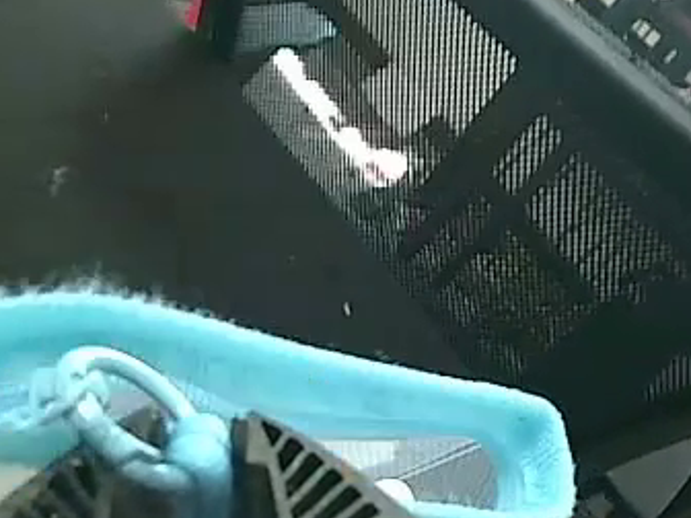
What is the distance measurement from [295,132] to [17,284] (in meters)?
0.277

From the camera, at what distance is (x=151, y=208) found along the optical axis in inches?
19.14

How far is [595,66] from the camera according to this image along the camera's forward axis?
50.4cm

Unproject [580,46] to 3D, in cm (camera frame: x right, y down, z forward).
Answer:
(12.2, -11.1, 50.5)

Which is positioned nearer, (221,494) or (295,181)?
(221,494)

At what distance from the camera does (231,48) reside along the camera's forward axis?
649 mm

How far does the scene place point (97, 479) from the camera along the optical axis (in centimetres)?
11.4

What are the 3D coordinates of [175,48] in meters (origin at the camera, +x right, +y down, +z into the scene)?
(-0.111, -0.138, 0.608)

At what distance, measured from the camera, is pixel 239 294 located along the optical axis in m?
0.477

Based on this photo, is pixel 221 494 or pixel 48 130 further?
pixel 48 130

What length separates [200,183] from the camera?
52.3 cm

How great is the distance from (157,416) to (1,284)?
0.978ft

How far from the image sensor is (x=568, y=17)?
1.664 ft

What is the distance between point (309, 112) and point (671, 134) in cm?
23.6

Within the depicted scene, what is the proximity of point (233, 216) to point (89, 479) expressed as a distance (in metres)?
0.407

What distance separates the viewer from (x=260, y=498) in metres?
0.121
